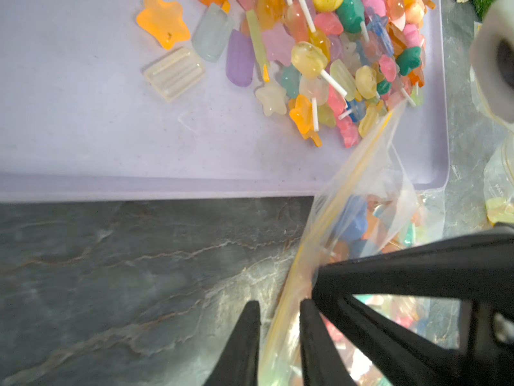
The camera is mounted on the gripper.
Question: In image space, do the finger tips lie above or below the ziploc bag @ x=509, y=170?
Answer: Below.

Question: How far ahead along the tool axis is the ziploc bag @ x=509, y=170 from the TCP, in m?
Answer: 0.240 metres.

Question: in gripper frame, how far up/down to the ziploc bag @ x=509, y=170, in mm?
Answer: Down: 35 millimetres.

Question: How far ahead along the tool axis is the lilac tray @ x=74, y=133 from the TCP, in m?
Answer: 0.022 metres.

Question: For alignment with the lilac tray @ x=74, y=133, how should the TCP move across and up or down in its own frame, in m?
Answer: Left: 0.078 metres; up: 0.069 metres.

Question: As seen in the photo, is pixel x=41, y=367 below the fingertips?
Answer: Yes.

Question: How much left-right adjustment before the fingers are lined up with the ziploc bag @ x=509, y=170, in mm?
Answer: Right: 353 millimetres.

